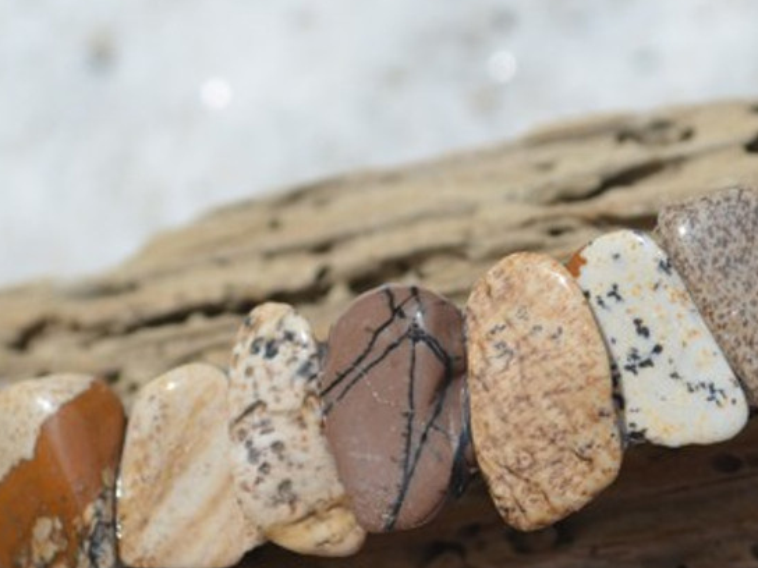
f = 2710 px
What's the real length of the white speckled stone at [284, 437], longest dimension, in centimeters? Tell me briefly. About 1.9 centimetres.
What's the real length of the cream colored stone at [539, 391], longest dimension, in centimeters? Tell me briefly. About 1.9 centimetres, I think.
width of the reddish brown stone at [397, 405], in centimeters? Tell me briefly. Just about 1.0 centimetres.
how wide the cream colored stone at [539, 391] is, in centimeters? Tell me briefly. About 1.0 centimetres across.
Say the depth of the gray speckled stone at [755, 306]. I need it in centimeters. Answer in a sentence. It's 19.3 centimetres away.
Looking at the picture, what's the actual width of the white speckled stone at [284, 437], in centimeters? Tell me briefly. Probably around 0.7 centimetres.
